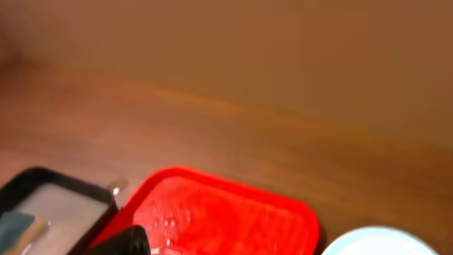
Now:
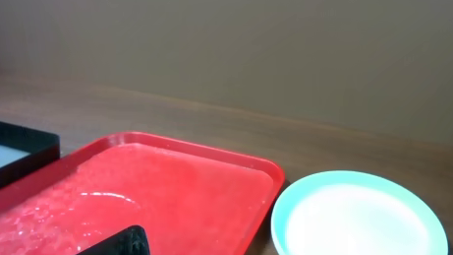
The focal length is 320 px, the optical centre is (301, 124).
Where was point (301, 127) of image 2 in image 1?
[333, 137]
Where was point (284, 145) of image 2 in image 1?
[317, 168]
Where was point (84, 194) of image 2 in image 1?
hidden
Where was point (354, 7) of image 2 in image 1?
[392, 23]
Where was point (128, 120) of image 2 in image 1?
[166, 140]
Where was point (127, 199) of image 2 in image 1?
out of view
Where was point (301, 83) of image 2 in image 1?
[332, 92]
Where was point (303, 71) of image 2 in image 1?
[334, 81]
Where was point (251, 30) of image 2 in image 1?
[275, 39]
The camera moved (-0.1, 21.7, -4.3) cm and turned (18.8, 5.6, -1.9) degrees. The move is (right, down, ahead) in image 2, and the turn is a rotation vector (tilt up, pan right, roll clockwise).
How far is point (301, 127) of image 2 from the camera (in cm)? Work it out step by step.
Match in image 1: (333, 137)
Lens distortion: small
Without the rotation = (333, 137) rotated by (-18.8, -5.6, 1.9) degrees = (300, 248)
Shift in y = 248 - 127 = 121 px
Pixels from centre = 248 - 124 = 124 px
Depth = (focal length * move down - pixels from centre * move ahead) / shift = (320 * 21.7 - 124 * (-4.3)) / 121 = (6944 - (-533.2)) / 121 = 7477.2 / 121 = 61.8 cm
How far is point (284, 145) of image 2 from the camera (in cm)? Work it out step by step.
Match in image 1: (317, 168)
Lens distortion: small
Without the rotation = (317, 168) rotated by (-18.8, -5.6, 1.9) degrees = (282, 285)
Shift in y = 285 - 145 = 140 px
Pixels from centre = 285 - 124 = 161 px
Depth = (focal length * move down - pixels from centre * move ahead) / shift = (320 * 21.7 - 161 * (-4.3)) / 140 = (6944 - (-692.3)) / 140 = 7636.3 / 140 = 54.5 cm
